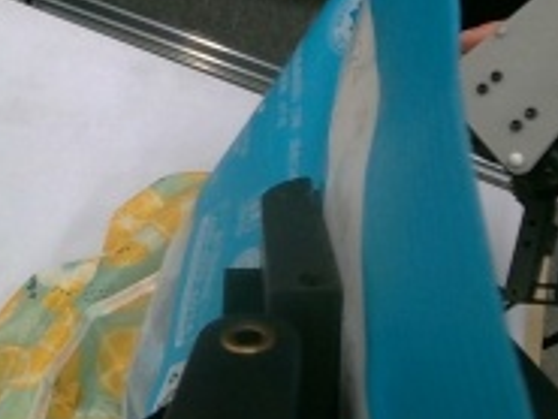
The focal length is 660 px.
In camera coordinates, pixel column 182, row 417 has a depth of 61 mm.
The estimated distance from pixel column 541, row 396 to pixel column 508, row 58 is 235 mm.
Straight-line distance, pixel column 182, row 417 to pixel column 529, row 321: 483 mm.
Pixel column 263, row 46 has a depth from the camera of 1440 mm.
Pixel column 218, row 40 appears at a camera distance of 1418 mm.
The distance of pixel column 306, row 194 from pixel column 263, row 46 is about 1373 mm.
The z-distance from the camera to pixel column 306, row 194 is 115 mm.
